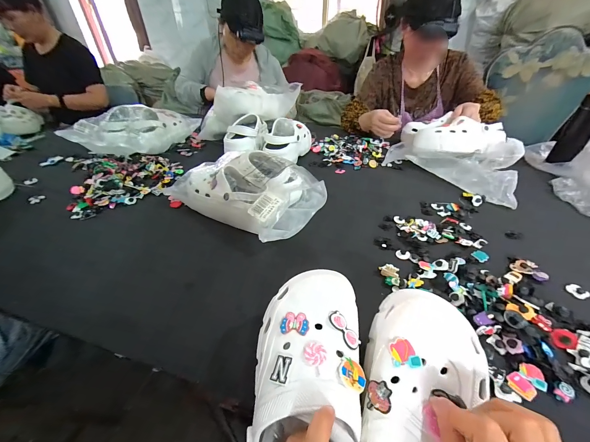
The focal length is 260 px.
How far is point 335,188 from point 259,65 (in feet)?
2.83

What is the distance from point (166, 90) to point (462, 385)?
2.62 metres

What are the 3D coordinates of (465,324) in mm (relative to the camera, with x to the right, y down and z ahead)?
(172, 104, 258)

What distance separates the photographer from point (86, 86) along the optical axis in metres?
1.35

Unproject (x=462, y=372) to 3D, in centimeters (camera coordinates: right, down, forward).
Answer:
(15.7, 14.3, 24.0)

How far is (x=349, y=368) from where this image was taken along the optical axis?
9.50 inches

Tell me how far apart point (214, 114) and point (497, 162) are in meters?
0.81

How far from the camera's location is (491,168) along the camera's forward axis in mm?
664

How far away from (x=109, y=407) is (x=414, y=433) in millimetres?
1072

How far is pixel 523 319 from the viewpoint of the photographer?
362 mm

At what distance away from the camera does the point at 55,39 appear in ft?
4.00

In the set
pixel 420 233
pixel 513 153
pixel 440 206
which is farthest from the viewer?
pixel 513 153

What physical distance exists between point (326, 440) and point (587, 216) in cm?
76.4

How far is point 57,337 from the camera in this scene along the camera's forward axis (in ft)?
2.17

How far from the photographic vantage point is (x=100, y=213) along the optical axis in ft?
1.99

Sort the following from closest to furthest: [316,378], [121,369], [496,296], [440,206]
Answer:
[316,378] → [496,296] → [440,206] → [121,369]

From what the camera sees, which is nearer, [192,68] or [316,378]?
[316,378]

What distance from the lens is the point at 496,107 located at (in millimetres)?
883

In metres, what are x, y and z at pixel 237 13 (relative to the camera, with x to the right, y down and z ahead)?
(-0.226, -0.812, 0.999)

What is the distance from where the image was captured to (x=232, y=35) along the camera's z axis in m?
1.02

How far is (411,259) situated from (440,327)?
0.24 m

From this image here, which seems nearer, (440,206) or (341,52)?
(440,206)

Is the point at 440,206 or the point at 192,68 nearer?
the point at 440,206
